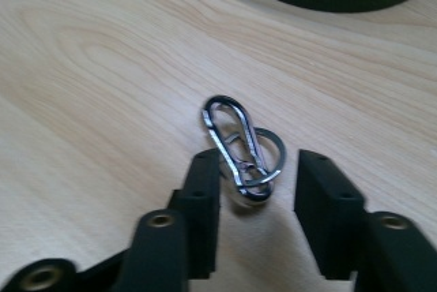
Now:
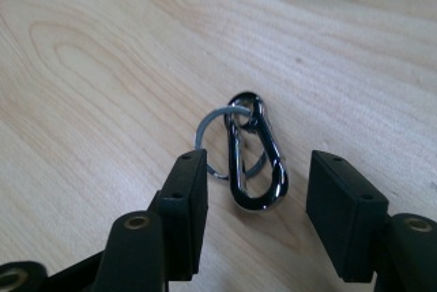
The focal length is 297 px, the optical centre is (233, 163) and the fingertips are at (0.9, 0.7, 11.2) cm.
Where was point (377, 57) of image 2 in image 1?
[371, 65]
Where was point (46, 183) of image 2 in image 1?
[68, 163]
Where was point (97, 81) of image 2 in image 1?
[127, 74]
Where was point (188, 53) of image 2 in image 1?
[217, 56]
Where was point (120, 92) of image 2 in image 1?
[152, 82]
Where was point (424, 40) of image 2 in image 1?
[400, 55]
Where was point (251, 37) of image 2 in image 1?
[271, 47]
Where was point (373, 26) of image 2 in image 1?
[363, 45]
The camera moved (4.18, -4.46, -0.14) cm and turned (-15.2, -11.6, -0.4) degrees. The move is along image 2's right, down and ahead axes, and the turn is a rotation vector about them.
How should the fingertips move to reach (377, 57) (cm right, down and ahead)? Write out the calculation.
Match in image 1: (371, 65)
Lens distortion: small
Without the rotation = (371, 65) rotated by (15.2, 11.6, 0.4) degrees = (484, -55)
Parallax in y = -55 − 57 = -112 px
Pixels from centre = -55 − 163 = -218 px
Depth = (focal length × move down − pixels from centre × move ahead) ÷ parallax = (297 × (-4.46) − (-218) × (-0.14)) ÷ (-112) = (-1324.62 − 30.52) ÷ (-112) = -1355.14 ÷ (-112) = 12.1 cm
Right of the camera = (x − centre x) × depth ÷ focal length = (377 − 233) × 12.1 ÷ 297 = 5.9 cm
Down from the camera = (y − centre y) × depth ÷ focal length = (57 − 163) × 12.1 ÷ 297 = -4.3 cm
From the fingertips = (right, down, depth) − fingertips = (5.9, -4.3, 12.1) − (0.9, 0.7, 11.2) = (5.0, -5.0, 0.9) cm
Between the fingers? no
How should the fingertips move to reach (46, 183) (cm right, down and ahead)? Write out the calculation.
Match in image 1: (68, 163)
Lens distortion: small
Without the rotation = (68, 163) rotated by (15.2, 11.6, 0.4) degrees = (136, 85)
Parallax in y = 85 − 183 = -98 px
Pixels from centre = 85 − 163 = -78 px
Depth = (focal length × move down − pixels from centre × move ahead) ÷ parallax = (297 × (-4.46) − (-78) × (-0.14)) ÷ (-98) = (-1324.62 − 10.92) ÷ (-98) = -1335.54 ÷ (-98) = 13.6 cm
Right of the camera = (x − centre x) × depth ÷ focal length = (46 − 233) × 13.6 ÷ 297 = -8.6 cm
Down from the camera = (y − centre y) × depth ÷ focal length = (183 − 163) × 13.6 ÷ 297 = 0.9 cm
From the fingertips = (right, down, depth) − fingertips = (-8.6, 0.9, 13.6) − (0.9, 0.7, 11.2) = (-9.5, 0.2, 2.4) cm
Between the fingers? no
